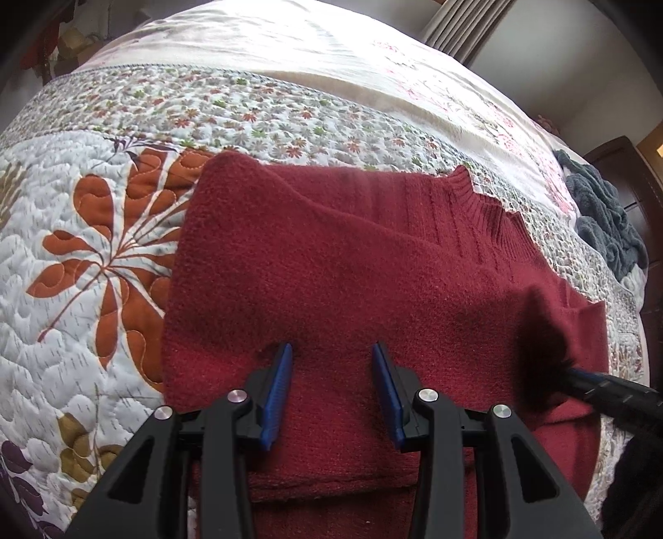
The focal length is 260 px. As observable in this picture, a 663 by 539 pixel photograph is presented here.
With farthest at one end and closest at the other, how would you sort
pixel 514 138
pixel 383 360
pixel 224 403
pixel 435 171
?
pixel 514 138
pixel 435 171
pixel 383 360
pixel 224 403

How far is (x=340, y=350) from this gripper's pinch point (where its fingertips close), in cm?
1.5

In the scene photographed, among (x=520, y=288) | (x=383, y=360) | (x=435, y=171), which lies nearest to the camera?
(x=383, y=360)

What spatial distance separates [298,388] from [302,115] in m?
0.235

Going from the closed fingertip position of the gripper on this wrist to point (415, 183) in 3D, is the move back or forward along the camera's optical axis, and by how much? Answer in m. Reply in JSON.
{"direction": "forward", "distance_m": 0.059}

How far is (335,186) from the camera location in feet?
0.537

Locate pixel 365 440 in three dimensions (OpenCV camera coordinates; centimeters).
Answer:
(1.6, 7.3, 9.9)

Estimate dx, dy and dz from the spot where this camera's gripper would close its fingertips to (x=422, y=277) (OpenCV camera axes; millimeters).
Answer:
(55, -37, 14)

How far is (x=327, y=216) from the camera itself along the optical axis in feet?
0.458

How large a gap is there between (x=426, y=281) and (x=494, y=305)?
0.063 meters

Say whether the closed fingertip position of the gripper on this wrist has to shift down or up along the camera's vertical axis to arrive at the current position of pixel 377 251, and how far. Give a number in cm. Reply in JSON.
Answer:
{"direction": "up", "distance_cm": 5.2}

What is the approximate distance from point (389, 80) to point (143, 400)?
482 millimetres

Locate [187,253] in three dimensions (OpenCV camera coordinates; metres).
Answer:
(-0.066, -0.013, 0.102)

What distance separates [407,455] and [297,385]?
66 mm

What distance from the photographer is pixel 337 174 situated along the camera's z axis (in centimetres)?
17.0

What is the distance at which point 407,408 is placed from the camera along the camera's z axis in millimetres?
72

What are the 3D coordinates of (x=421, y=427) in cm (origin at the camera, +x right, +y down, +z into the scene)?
(2.7, 4.4, 6.4)

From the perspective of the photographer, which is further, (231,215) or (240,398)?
(231,215)

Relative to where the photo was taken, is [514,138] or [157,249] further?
[514,138]

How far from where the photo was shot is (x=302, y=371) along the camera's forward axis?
10.9cm

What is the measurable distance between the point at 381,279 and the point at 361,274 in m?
0.012

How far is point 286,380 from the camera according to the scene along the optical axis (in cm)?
9.5

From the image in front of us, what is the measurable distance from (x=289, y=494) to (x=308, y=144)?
0.772 feet

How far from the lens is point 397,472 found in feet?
0.309

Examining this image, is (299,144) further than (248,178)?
Yes

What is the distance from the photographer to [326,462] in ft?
0.294

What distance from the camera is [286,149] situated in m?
0.179
